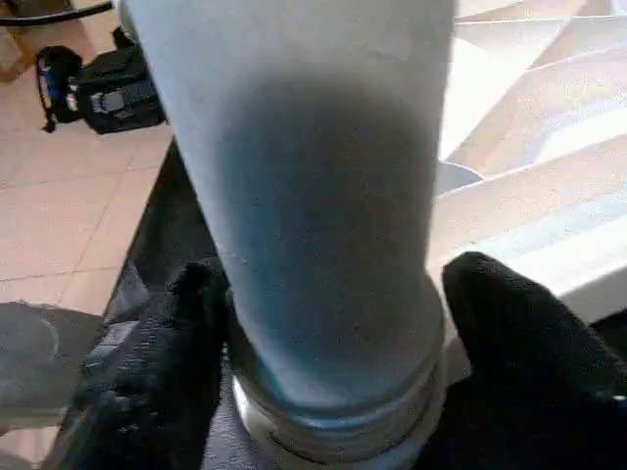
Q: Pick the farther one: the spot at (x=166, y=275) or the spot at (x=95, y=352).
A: The spot at (x=166, y=275)
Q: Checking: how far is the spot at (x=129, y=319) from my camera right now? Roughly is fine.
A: 171 millimetres
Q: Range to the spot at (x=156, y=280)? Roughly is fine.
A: 185 millimetres
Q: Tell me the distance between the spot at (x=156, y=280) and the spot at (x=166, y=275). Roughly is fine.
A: 5 millimetres
